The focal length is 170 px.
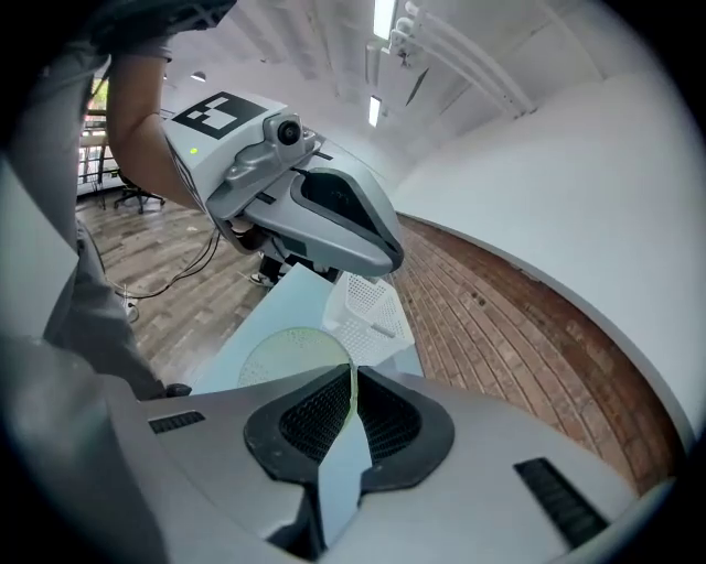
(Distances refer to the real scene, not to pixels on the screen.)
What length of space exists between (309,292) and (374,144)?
4642 millimetres

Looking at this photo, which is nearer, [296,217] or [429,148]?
[296,217]

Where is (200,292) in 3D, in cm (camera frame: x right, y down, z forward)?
(-123.5, 8.0, 107.1)

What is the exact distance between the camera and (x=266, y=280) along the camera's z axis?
1579 millimetres

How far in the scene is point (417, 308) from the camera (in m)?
1.114

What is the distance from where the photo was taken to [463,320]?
0.732m

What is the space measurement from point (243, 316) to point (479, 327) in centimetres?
157.8

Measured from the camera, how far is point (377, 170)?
3.912 m

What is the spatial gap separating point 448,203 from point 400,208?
140.5 centimetres

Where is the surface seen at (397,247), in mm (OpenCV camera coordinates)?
(30, -24, 110)

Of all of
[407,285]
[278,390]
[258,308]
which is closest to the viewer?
[278,390]

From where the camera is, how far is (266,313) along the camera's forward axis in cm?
50.1

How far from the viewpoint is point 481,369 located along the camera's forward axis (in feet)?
1.699

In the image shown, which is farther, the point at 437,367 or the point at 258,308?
the point at 437,367

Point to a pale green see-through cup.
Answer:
[289,355]

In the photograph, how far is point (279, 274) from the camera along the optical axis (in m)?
1.583

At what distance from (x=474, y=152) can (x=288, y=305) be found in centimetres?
206.7

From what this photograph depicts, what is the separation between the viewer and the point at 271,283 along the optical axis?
62.72 inches
